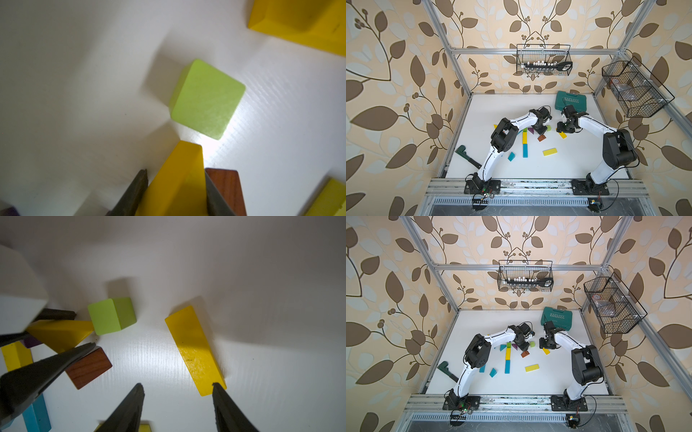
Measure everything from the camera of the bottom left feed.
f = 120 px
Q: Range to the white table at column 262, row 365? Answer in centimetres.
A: 13.4 centimetres
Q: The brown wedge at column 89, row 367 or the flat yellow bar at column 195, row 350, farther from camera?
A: The brown wedge
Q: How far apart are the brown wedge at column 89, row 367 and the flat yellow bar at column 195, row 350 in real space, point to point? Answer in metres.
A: 0.132 metres
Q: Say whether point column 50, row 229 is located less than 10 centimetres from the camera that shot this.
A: No
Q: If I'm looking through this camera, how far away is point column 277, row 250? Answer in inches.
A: 4.3 inches
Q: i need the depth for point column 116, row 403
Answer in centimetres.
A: 17.8 centimetres
